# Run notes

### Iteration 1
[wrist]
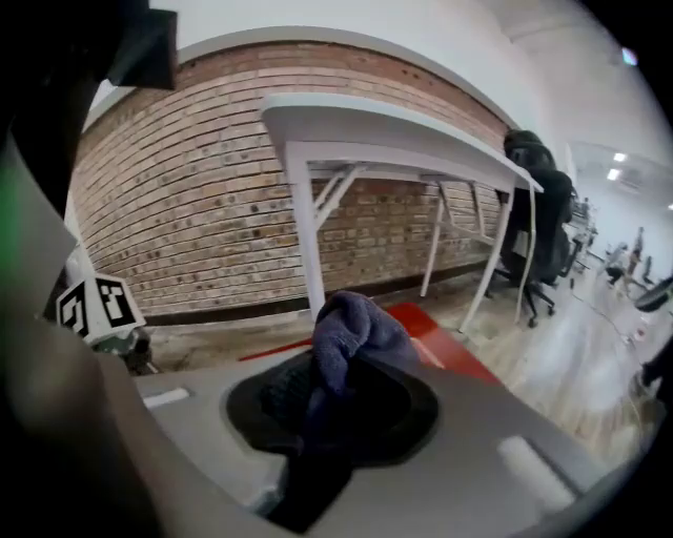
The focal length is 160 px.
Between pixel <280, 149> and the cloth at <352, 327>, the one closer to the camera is the cloth at <352, 327>.

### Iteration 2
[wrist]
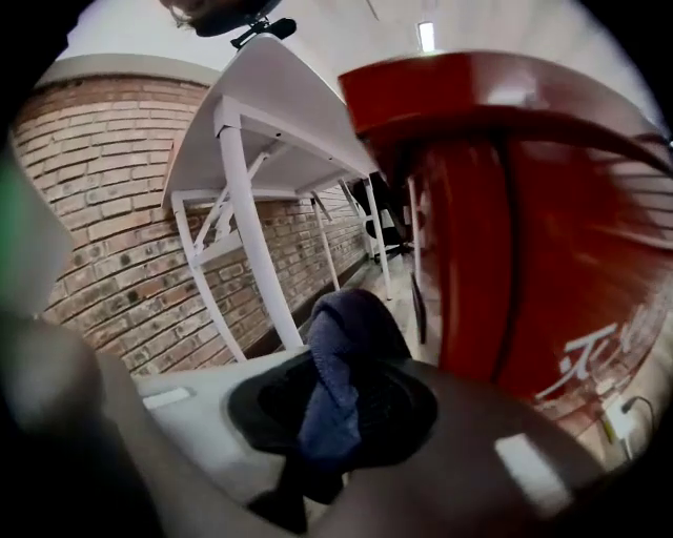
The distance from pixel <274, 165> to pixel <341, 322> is 53.4 cm.
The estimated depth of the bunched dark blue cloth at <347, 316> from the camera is 7.9 cm.

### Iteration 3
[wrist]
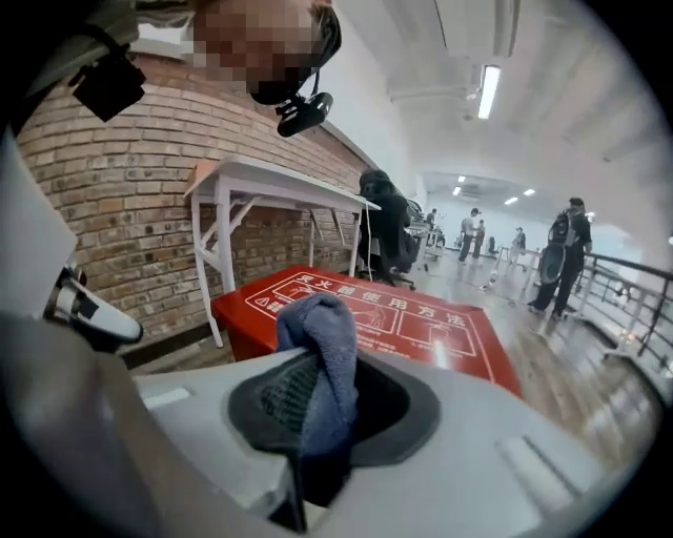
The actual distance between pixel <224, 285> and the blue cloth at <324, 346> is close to 41.7 cm.
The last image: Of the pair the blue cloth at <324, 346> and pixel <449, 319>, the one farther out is pixel <449, 319>.
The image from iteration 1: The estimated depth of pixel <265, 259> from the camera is 78.1 cm.
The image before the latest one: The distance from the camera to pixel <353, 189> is 116.1 cm.
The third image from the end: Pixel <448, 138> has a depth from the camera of 15.2 cm.
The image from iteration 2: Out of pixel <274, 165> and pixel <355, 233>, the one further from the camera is pixel <355, 233>.
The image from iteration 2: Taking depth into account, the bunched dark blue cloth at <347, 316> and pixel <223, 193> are 55.6 cm apart.
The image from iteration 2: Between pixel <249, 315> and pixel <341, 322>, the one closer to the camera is pixel <341, 322>.
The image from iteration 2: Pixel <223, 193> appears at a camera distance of 41.0 cm.
